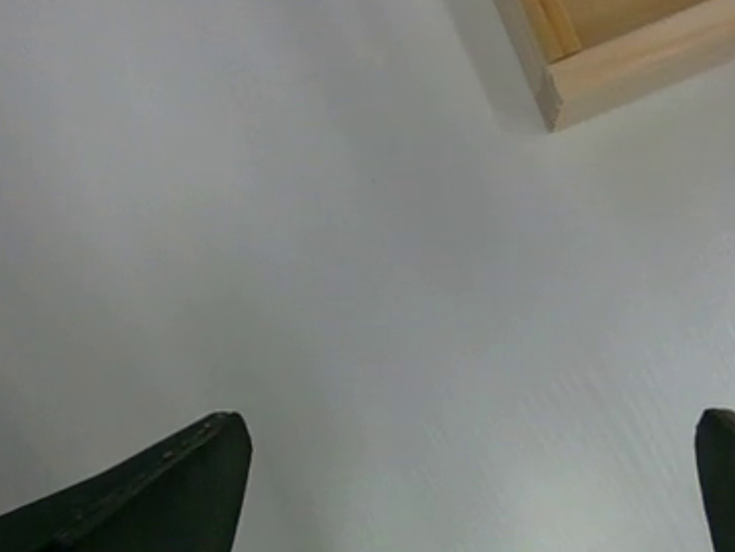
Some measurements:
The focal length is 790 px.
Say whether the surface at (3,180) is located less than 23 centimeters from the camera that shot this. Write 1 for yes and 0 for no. 0
